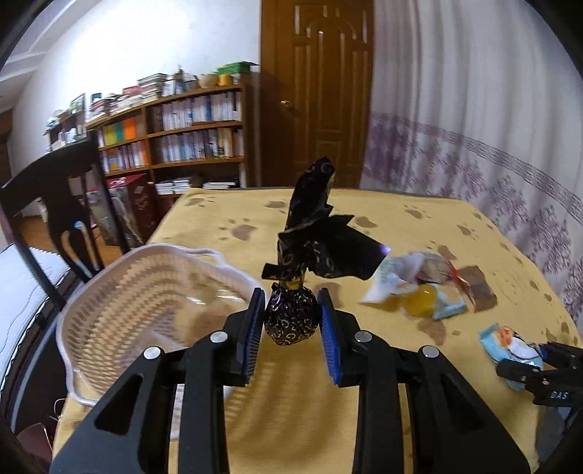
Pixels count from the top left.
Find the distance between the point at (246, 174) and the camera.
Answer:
Close to 151.3cm.
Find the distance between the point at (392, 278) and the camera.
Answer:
Close to 22.3cm.
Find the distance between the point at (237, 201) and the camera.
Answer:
Close to 43.4cm.
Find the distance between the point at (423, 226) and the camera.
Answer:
Close to 39.7cm.
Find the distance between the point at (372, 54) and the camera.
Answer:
Close to 112.2cm.
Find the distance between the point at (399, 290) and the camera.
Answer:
Close to 21.4cm.
